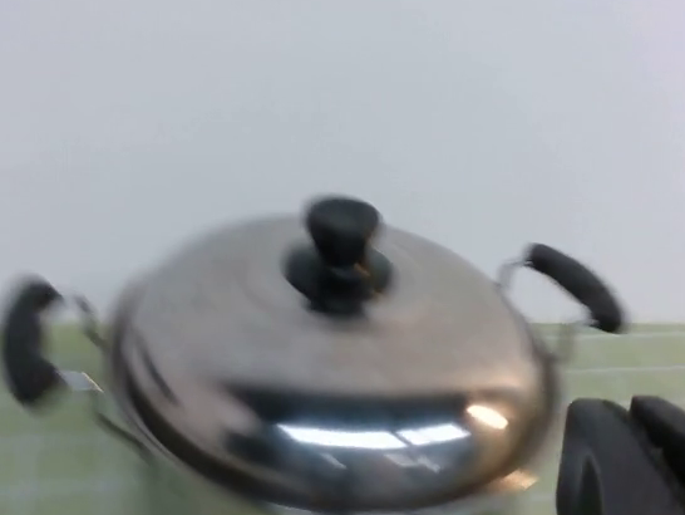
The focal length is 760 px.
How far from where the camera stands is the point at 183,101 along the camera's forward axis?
0.524 metres

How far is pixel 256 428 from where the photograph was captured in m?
0.295

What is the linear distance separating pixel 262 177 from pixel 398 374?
273 mm

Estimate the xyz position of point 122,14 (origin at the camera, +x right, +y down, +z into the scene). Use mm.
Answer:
(-143, -157, 492)

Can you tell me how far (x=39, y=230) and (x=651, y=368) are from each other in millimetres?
491

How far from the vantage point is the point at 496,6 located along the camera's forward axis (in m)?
0.524

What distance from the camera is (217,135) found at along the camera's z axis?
54.0 cm

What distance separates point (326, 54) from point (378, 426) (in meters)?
0.304

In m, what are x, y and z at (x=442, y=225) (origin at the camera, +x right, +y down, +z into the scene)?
(0.079, -0.025, 0.603)

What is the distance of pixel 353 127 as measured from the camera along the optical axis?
551 mm

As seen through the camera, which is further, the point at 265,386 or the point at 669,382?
the point at 669,382

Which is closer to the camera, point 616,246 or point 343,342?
point 343,342

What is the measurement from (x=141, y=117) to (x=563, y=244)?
348mm

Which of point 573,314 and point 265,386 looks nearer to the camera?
point 265,386

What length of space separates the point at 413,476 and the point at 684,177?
1.387ft

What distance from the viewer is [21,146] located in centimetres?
52.5

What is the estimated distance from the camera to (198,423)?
0.301 metres

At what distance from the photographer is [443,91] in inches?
21.50

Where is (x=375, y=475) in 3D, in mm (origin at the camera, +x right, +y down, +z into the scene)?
(13, 84, 293)

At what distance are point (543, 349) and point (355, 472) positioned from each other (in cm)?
14.9

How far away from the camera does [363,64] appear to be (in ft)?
1.736
